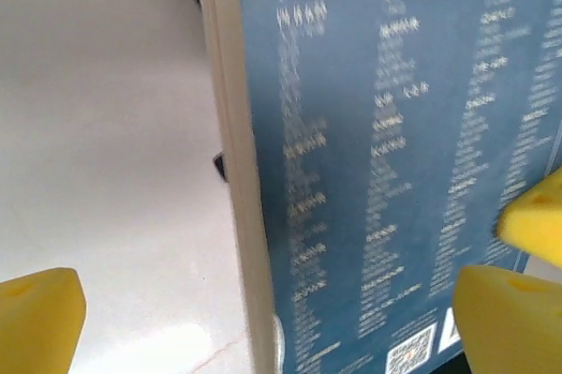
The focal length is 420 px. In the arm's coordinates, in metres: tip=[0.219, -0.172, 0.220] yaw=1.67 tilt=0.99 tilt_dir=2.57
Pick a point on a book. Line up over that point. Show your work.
Book: at (404, 56)
Where the gripper would land: (22, 264)
Error right in the picture ~ 0.019 m
Error up in the picture ~ 0.052 m
Picture right, in the arm's axes = (cos(yaw), sin(yaw)) = (cos(1.67), sin(1.67)) = (-0.099, 0.995)
Picture up, in the arm's axes = (-sin(yaw), cos(yaw)) = (-0.995, -0.099)
Move = error right * picture right + error up * picture up = 0.019 * (-0.099, 0.995) + 0.052 * (-0.995, -0.099) = (-0.054, 0.014) m
New position = tip + move = (0.219, -0.172) + (-0.054, 0.014) = (0.165, -0.158) m
Distance to move = sqrt((-0.054)**2 + 0.014**2) = 0.056 m
Lined up before moving (within 0.02 m)? 0.056 >= 0.02, so no
